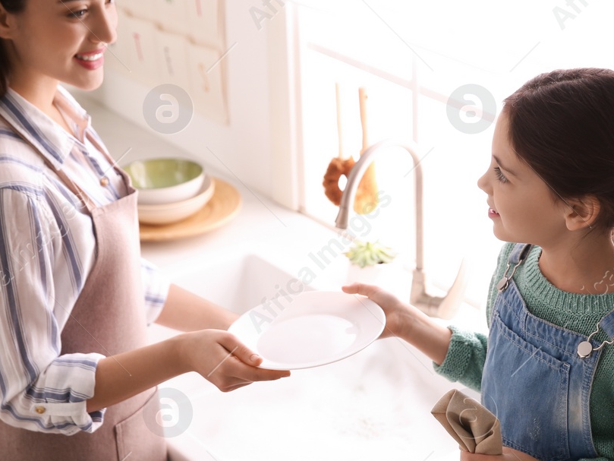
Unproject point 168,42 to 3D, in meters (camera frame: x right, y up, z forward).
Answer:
(-0.30, 0.41, 2.49)

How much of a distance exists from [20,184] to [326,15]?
889mm

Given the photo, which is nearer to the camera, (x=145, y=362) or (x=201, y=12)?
(x=145, y=362)

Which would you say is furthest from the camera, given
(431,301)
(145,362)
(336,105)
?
(336,105)

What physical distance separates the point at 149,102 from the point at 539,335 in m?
1.57

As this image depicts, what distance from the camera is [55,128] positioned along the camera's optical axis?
1.46 metres

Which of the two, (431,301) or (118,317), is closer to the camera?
(118,317)

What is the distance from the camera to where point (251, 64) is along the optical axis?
2.29 meters

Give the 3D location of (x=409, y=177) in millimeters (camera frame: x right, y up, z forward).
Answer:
(188, 97, 2085)

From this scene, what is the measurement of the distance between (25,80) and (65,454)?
497mm

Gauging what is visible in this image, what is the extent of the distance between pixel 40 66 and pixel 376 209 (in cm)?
80

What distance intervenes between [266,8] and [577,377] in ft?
4.04

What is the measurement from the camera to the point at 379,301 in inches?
56.2

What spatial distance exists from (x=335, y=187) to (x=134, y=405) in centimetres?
53

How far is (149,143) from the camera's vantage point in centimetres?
258

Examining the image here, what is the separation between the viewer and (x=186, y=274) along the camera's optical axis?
2.05 metres

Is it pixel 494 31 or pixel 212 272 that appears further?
pixel 212 272

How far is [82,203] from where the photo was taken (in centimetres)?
142

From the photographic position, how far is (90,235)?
4.70 ft

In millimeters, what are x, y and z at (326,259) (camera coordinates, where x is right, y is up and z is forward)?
(36, -53, 2069)

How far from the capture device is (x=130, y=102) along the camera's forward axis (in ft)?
8.83

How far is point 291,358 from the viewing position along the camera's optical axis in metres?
1.41

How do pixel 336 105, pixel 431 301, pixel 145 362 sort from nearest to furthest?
pixel 145 362 < pixel 431 301 < pixel 336 105
